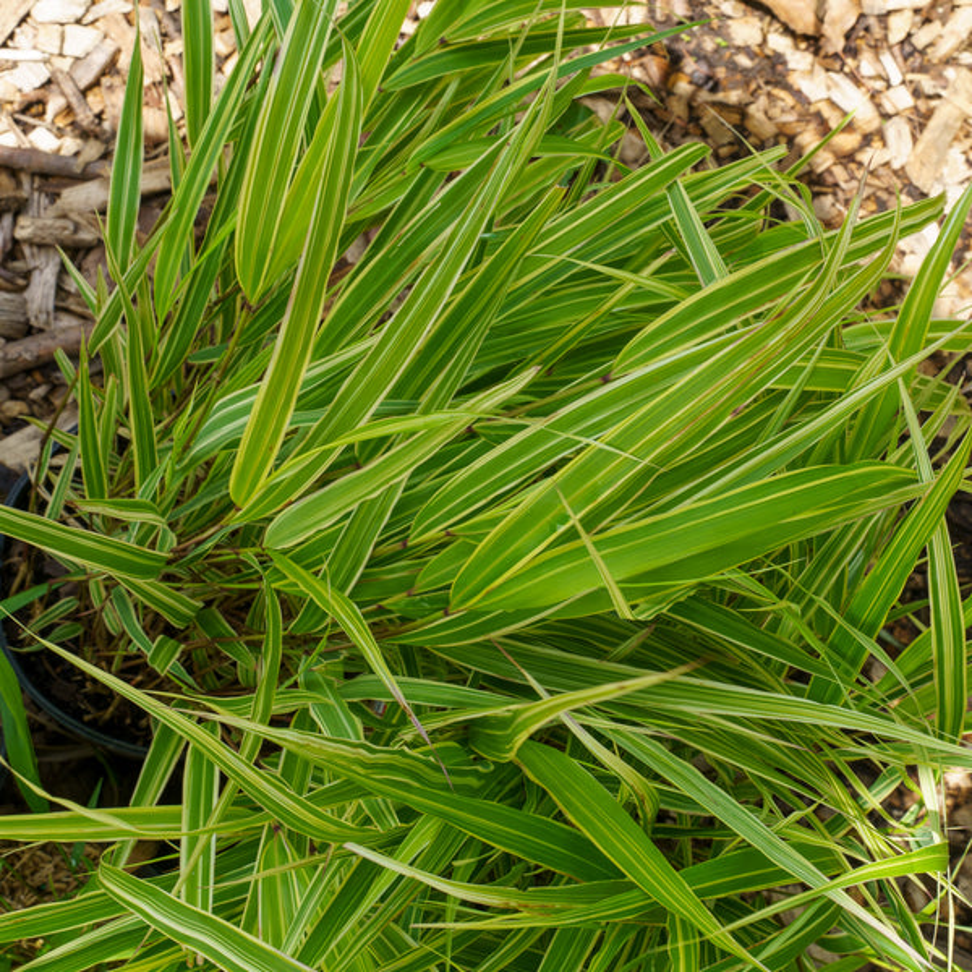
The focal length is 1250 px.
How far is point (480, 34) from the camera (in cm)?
39.8
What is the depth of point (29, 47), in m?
0.516
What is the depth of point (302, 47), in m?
0.355
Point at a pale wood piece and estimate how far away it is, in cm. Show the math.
Position in the image: (101, 190)
Opposite edges: (51, 208), (167, 174)
Apparent span = sqrt((167 - 51)^2 + (208 - 174)^2) = 121 px
Actual span ≈ 5.0 cm
Distance from the camera = focal length * actual span / apparent span = 1250 * 5.0 / 121 = 51.7 cm
